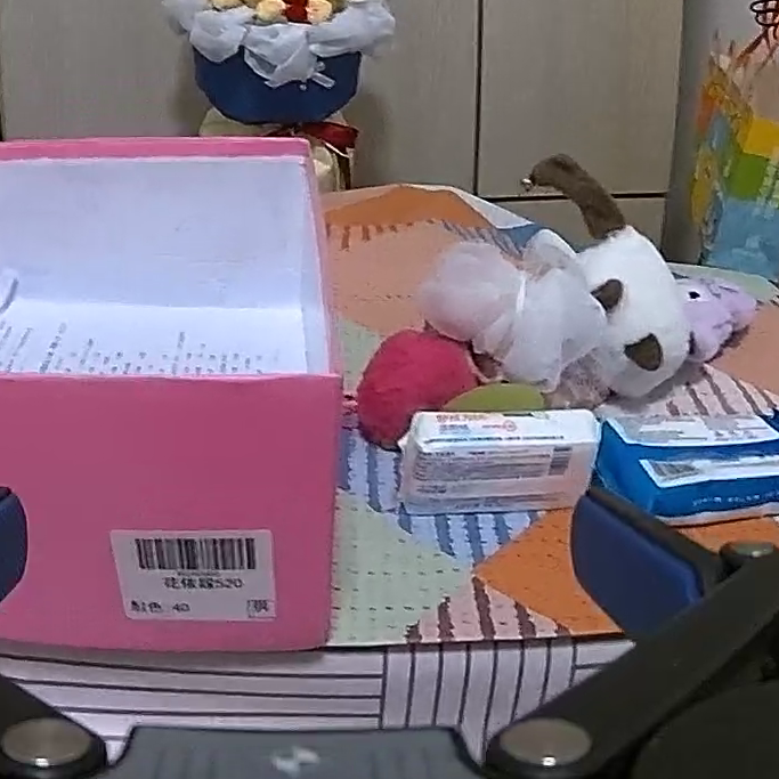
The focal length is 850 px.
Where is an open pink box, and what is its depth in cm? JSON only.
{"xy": [54, 461], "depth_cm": 23.7}
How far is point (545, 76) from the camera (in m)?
1.22
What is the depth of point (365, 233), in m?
0.59
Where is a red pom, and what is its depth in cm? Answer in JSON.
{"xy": [413, 375], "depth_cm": 38.7}
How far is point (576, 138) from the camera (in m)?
1.26
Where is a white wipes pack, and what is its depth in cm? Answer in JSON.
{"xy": [498, 455], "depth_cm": 32.7}
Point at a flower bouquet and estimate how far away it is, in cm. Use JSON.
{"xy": [282, 39], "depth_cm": 89.2}
